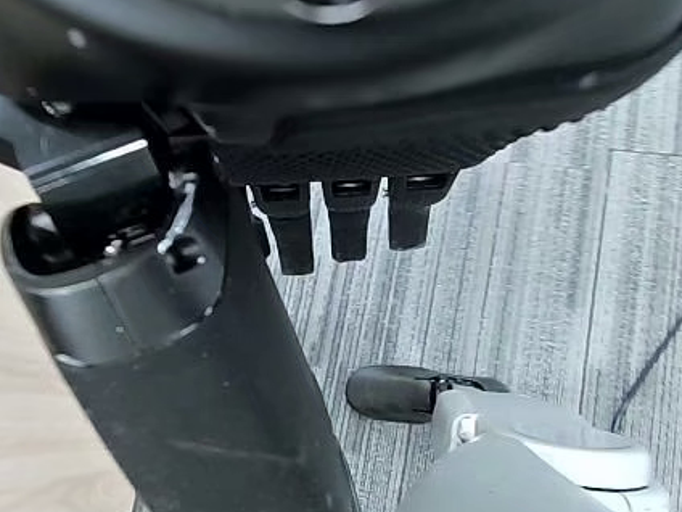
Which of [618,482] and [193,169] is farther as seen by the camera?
[618,482]

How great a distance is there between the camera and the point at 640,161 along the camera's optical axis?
65.9cm

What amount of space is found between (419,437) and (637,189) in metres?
0.410

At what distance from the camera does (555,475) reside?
20.3 cm

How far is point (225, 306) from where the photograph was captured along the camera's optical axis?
0.209 feet

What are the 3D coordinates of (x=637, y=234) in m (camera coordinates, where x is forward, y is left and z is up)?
(0.634, -0.360, 0.024)

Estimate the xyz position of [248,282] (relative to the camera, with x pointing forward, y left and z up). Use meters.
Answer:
(0.068, 0.013, -0.004)

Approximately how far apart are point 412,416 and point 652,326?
0.989 feet

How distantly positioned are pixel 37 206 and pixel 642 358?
0.673 metres

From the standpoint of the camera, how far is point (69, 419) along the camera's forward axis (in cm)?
45.2

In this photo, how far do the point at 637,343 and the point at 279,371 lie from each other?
64.1 centimetres

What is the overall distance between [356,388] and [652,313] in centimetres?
36.1

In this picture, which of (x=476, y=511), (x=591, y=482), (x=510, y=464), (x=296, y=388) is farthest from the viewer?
(x=591, y=482)

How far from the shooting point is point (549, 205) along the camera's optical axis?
0.654m

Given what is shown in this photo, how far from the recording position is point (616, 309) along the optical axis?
0.611m

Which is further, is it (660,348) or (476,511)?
(660,348)

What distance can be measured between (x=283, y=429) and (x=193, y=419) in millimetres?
15

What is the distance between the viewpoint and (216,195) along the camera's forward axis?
0.064 m

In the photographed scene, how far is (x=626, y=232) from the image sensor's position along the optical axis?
636mm

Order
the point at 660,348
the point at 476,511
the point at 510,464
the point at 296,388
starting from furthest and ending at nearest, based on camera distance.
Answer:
1. the point at 660,348
2. the point at 510,464
3. the point at 476,511
4. the point at 296,388

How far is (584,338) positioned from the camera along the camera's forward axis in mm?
605

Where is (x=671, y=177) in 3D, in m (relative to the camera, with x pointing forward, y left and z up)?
(0.651, -0.405, 0.093)

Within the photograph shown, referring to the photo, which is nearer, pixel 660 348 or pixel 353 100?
pixel 353 100
